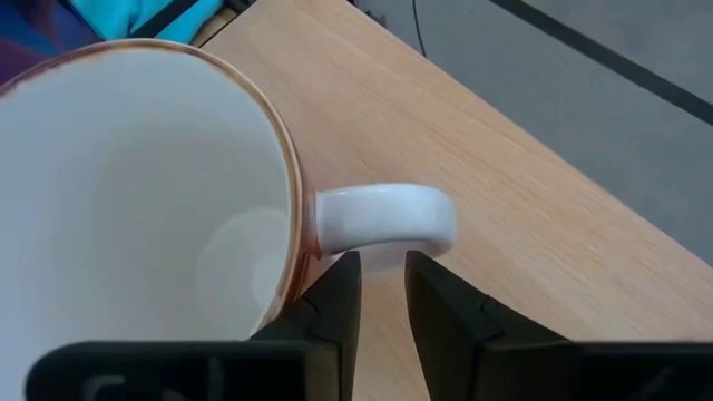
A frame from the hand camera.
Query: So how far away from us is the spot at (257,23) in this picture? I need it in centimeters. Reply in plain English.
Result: The depth of the spot at (257,23) is 24.2 cm.
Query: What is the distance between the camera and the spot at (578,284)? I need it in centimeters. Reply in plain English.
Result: The depth of the spot at (578,284) is 17.7 cm.
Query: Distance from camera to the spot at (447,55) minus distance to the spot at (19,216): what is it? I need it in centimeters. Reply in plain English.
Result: Measured from the camera, the spot at (447,55) sits behind the spot at (19,216) by 118.3 cm.
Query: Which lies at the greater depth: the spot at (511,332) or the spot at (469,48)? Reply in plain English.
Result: For the spot at (511,332) versus the spot at (469,48), the deeper object is the spot at (469,48).
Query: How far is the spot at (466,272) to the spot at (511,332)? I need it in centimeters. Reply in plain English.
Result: In the real scene, the spot at (466,272) and the spot at (511,332) are separated by 12.7 cm, point to point.
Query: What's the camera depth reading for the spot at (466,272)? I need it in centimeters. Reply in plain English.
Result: From where the picture was taken, the spot at (466,272) is about 18.3 cm away.
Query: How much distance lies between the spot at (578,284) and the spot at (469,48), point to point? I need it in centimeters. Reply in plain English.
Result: The segment joining the spot at (578,284) and the spot at (469,48) has a length of 128.9 cm.
